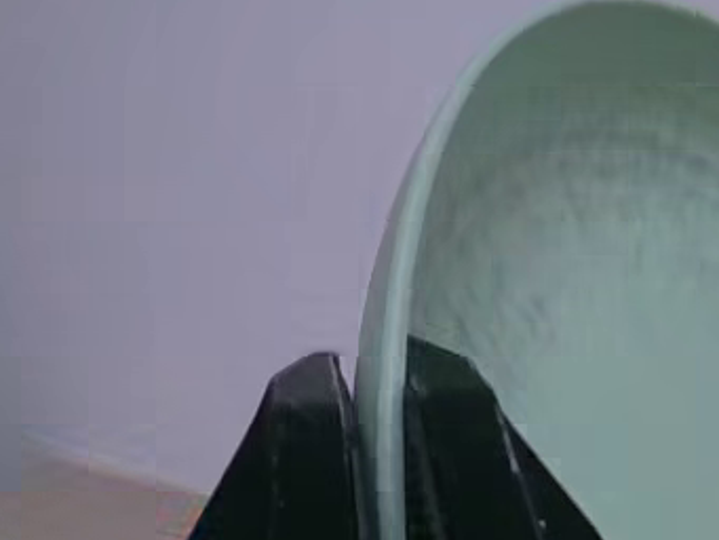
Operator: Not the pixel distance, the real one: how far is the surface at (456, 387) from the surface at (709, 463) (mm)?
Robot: Approximately 93 millimeters.
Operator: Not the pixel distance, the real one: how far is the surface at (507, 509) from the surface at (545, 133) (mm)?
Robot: Approximately 88 millimeters.
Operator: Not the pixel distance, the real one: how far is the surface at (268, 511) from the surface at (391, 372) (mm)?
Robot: Approximately 19 millimeters.
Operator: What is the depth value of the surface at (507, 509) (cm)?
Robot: 6.6 centimeters from the camera.
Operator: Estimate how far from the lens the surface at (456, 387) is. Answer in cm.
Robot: Depth: 7.6 centimeters.
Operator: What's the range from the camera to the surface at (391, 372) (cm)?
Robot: Roughly 7.7 centimeters from the viewpoint.
